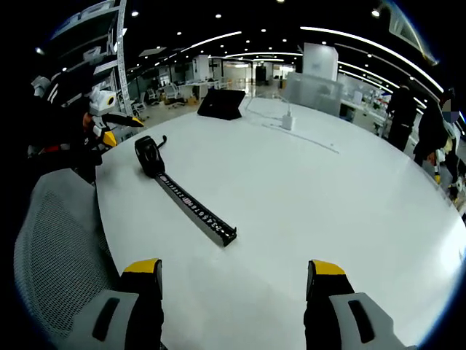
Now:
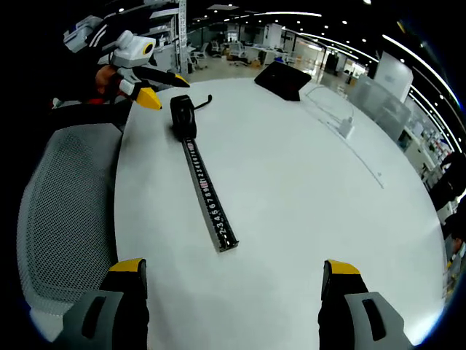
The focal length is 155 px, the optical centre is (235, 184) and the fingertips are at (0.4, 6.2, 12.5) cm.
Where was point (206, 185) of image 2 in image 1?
[189, 201]
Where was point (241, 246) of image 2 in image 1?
[240, 235]
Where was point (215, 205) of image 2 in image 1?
[203, 212]
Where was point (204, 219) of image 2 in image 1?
[198, 227]
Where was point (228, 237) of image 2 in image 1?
[226, 230]
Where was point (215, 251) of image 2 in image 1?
[218, 247]
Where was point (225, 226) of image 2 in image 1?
[219, 223]
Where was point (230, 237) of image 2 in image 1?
[228, 230]
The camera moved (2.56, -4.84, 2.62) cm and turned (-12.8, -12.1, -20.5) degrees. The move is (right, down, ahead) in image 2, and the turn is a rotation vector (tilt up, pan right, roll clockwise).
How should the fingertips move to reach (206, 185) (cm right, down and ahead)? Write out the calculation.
Same point in image 1: (189, 201)
Lens distortion: small
With the camera's turn undone = (189, 201) rotated by (12.8, 12.1, 20.5) degrees = (225, 156)
Parallax in y = 156 − 185 = -29 px
Pixels from centre = 156 − 184 = -28 px
Depth = (focal length × move down − pixels from centre × move ahead) / parallax = (155 × (-4.84) − (-28) × 2.62) / (-29) = (-750.2 − (-73.36)) / (-29) = -676.84 / (-29) = 23.3 cm
Right of the camera = (x − centre x) × depth / focal length = (206 − 235) × 23.3 / 155 = -4.4 cm
Down from the camera = (y − centre y) × depth / focal length = (185 − 184) × 23.3 / 155 = 0.2 cm
Offset = (right, down, depth) − fingertips = (-4.4, 0.2, 23.3) − (0.4, 6.2, 12.5) = (-4.8, -6.0, 10.8) cm
Would the fingertips close on that exact spot? no
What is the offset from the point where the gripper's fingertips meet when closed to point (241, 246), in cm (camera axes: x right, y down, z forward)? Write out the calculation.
Same point in image 1: (240, 235)
Lens distortion: small
With the camera's turn undone = (240, 235) rotated by (12.8, 12.1, 20.5) degrees = (260, 204)
Parallax in y = 204 − 246 = -42 px
Pixels from centre = 204 − 184 = 20 px
Depth = (focal length × move down − pixels from centre × move ahead) / parallax = (155 × (-4.84) − 20 × 2.62) / (-42) = (-750.2 − 52.4) / (-42) = -802.6 / (-42) = 19.1 cm
Right of the camera ≈ 0.8 cm
Down from the camera ≈ 8.1 cm
Offset = (right, down, depth) − fingertips = (0.8, 8.1, 19.1) − (0.4, 6.2, 12.5) = (0.4, 1.9, 6.6) cm
Would the fingertips close on that exact spot? no
